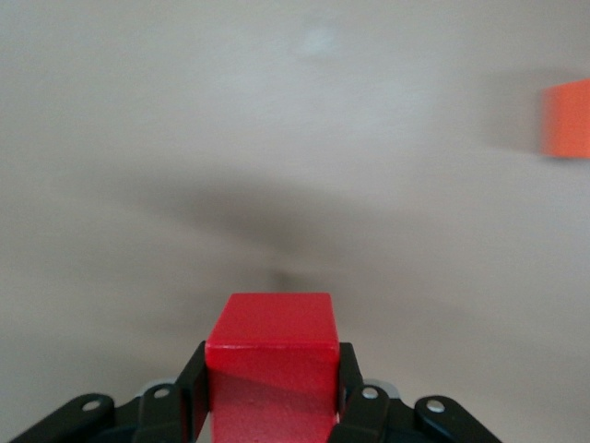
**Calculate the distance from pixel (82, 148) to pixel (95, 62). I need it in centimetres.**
Around 5.7 cm

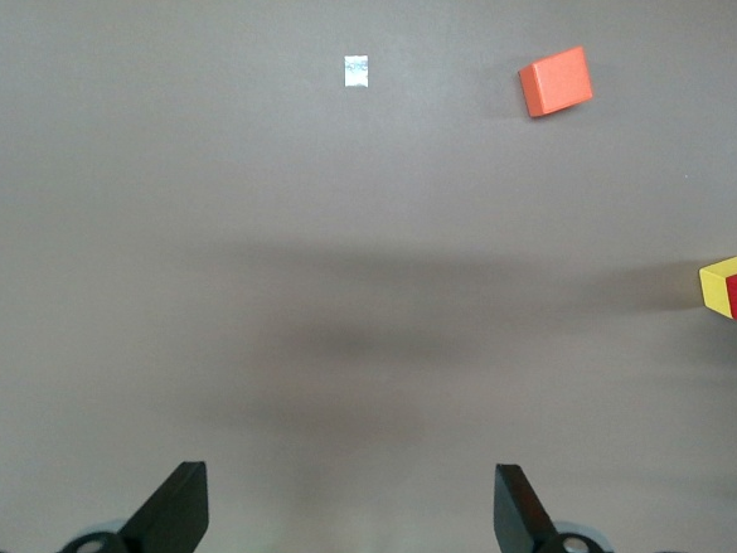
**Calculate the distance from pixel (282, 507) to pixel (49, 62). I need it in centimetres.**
Around 59.2 cm

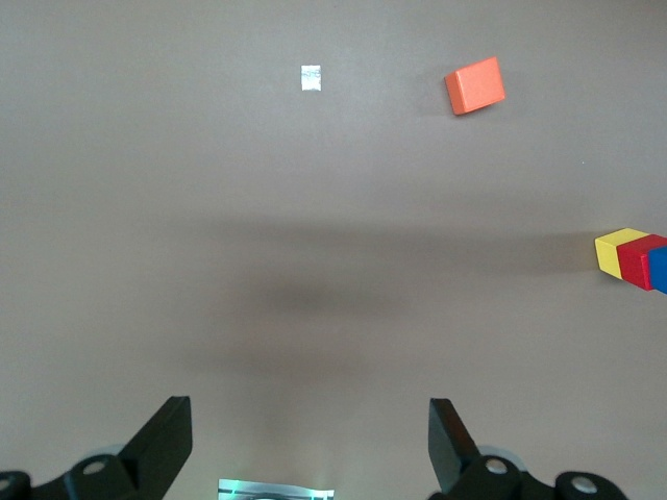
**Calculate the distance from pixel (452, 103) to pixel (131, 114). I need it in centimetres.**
Around 41.3 cm

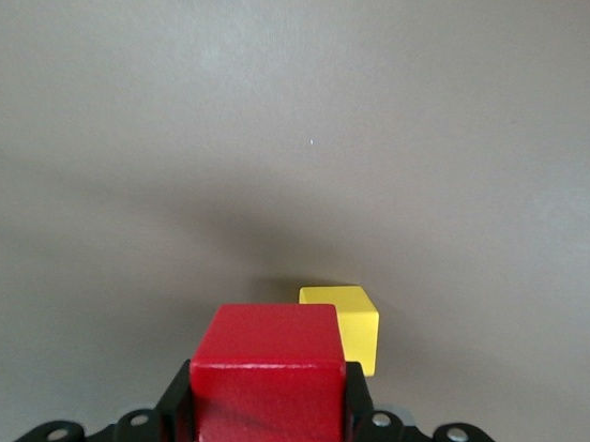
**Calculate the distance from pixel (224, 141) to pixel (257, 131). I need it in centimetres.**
Around 2.4 cm

